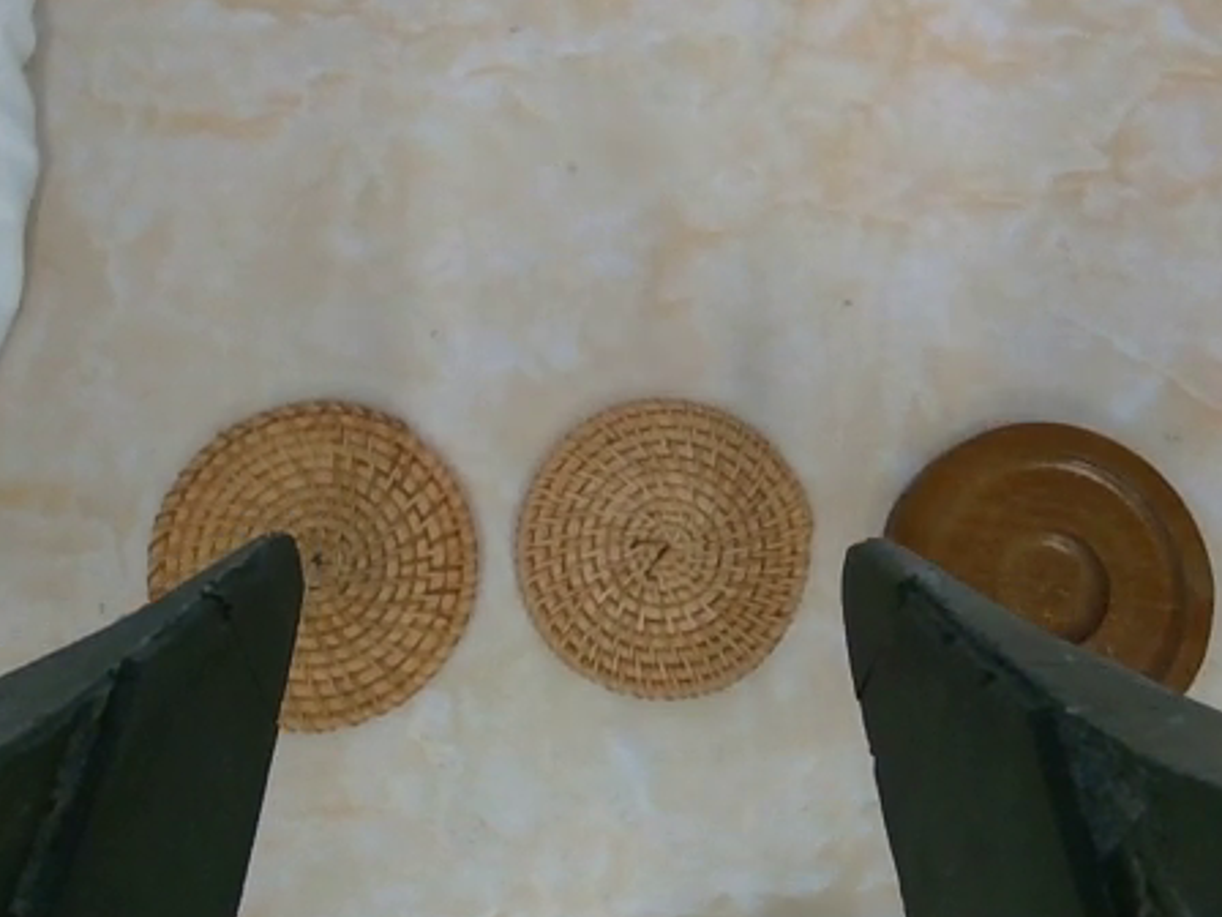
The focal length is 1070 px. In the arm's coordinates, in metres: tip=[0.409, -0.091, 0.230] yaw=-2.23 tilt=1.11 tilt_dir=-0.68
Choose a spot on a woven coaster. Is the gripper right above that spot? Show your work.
Woven coaster: pixel (336, 476)
Where the gripper would land: (557, 638)
Gap right in the image: about -0.074 m
Gap up in the image: about 0.053 m
Image right, in the arm's axes = (cos(yaw), sin(yaw)) = (cos(-2.23), sin(-2.23)) = (-0.612, -0.790)
Image up, in the arm's axes = (-sin(yaw), cos(yaw)) = (0.790, -0.612)
Move = gap right * image right + gap up * image up = -0.074 * (-0.612, -0.790) + 0.053 * (0.790, -0.612) = (0.087, 0.026) m
Target = tip + move = (0.409, -0.091) + (0.087, 0.026) = (0.496, -0.065) m
Length of the move = sqrt(0.087^2 + 0.026^2) = 0.091 m
Lined up (within 0.02 m)? 0.091 >= 0.02, so no
